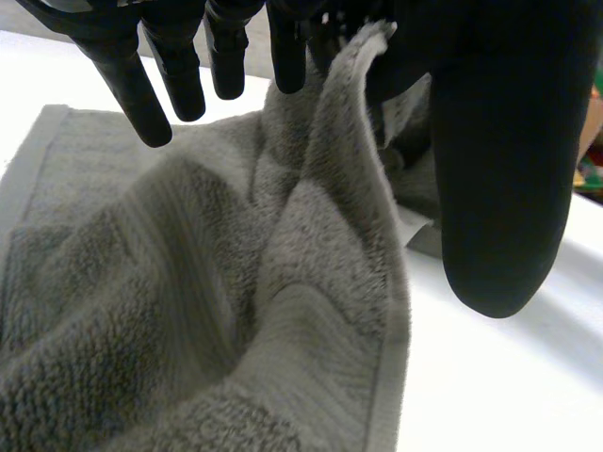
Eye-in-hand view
which is nearer, the spot at pixel x=24, y=35 or the spot at pixel x=37, y=72
Format: JSON
=> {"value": "spot at pixel x=37, y=72"}
Please tell me the depth of the spot at pixel x=35, y=59 as seen from the camera. [meters] Format: JSON
=> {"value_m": 0.496}
Report the point-to-point distance between the spot at pixel x=37, y=72 and the spot at pixel x=24, y=35. [meters] Format: JSON
=> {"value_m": 0.191}
Is the spot at pixel x=14, y=43 at less than 0.3 metres from the camera? Format: JSON
=> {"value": false}
Compute the norm of the vector from the spot at pixel x=14, y=43 to the spot at pixel x=35, y=59. [meters] Format: JSON
=> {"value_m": 0.070}
